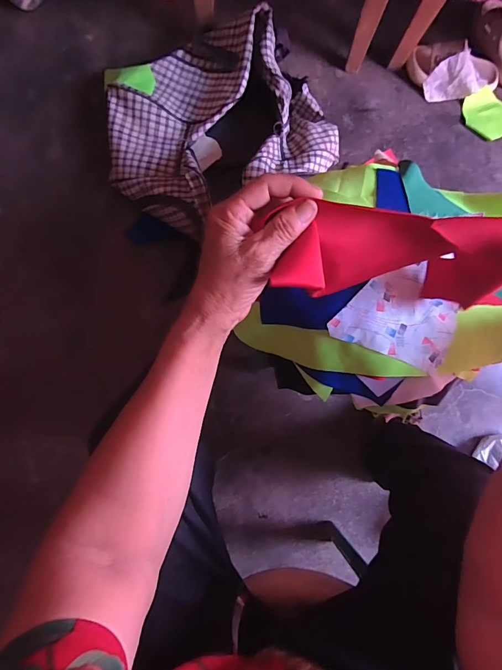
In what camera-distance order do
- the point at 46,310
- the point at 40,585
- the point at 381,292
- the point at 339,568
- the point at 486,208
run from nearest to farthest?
1. the point at 40,585
2. the point at 381,292
3. the point at 486,208
4. the point at 339,568
5. the point at 46,310

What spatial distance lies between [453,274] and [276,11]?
0.84 m

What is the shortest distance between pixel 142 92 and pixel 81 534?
780mm

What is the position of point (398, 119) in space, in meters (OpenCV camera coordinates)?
(0.342, -0.498, 0.867)

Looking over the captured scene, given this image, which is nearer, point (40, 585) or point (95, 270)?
point (40, 585)

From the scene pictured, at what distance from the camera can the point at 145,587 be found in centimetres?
27.6

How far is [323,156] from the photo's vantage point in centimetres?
76.3

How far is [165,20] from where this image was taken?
33.07 inches

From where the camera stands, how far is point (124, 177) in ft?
2.41

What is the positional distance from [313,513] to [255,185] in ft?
2.23

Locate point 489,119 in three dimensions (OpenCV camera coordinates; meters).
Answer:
(0.558, -0.504, 0.879)

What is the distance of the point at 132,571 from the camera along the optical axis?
0.27 meters

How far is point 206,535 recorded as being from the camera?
0.35m

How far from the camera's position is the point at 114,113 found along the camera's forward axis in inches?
28.85

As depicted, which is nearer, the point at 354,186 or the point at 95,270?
the point at 354,186

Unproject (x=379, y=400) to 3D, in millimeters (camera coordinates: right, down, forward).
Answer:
(169, 86, 494)

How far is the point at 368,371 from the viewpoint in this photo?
1.526 ft

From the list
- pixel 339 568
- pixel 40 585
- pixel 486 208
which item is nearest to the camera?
pixel 40 585

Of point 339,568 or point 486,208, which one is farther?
point 339,568

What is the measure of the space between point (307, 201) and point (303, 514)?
25.90 inches

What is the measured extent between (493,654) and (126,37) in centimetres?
113.7

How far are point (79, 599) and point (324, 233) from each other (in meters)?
0.30

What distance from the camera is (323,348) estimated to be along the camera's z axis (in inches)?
18.84
